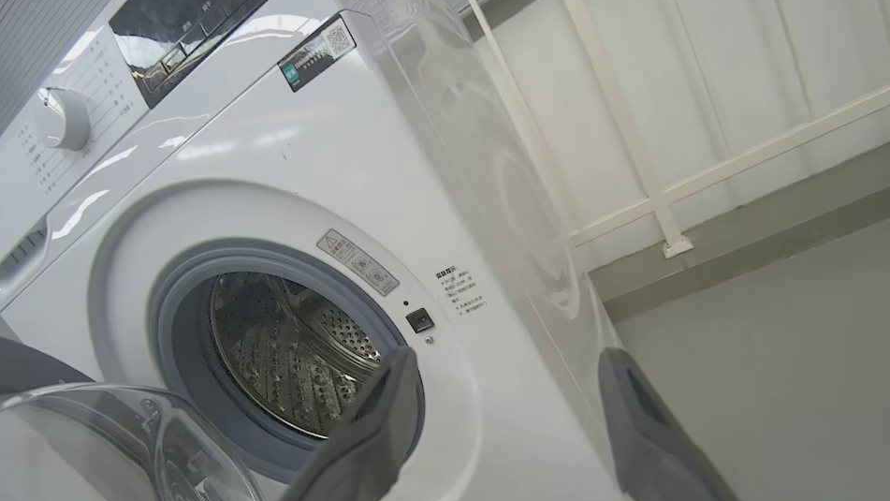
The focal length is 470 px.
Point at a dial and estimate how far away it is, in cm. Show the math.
Pixel: (63, 117)
Opposite edges: (61, 89), (61, 148)
Size in pixels = 148 - 89 = 59 px
Actual size ~ 5.2 cm
Distance = focal length * actual size / size in pixels = 470 * 5.2 / 59 = 41.4 cm
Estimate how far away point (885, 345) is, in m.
0.692
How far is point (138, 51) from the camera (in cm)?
38.1
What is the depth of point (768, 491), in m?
0.595
